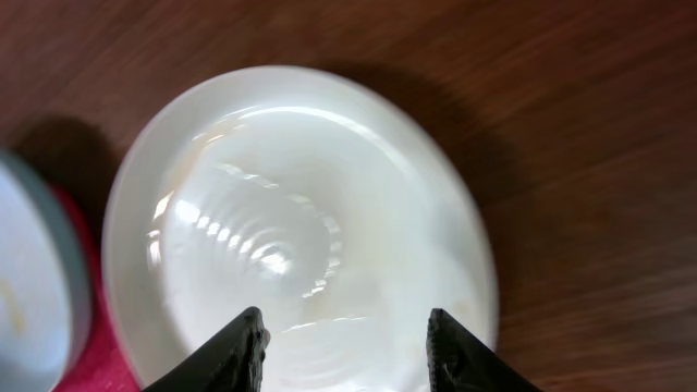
The spot at pixel column 361, row 58 lies at roughly 0.159 m from the camera.
The side plate located at column 295, row 219 has a depth from the camera of 0.171 m.
For the spot at pixel column 481, row 360 versus the tray plate located at column 22, row 273, the deeper object is the tray plate located at column 22, row 273.
Checking the spot at pixel column 76, row 162 against the spot at pixel column 156, row 357, the one with less depth is the spot at pixel column 156, row 357.
When the spot at pixel column 52, row 302 and the spot at pixel column 439, row 77 are compared by distance to the camera, the closer is the spot at pixel column 439, row 77.
As far as I can tell, the spot at pixel column 356, row 52 is 0.159 m from the camera.
Measured point to point, the spot at pixel column 52, row 302 and the spot at pixel column 76, row 162 are 0.096 m apart.
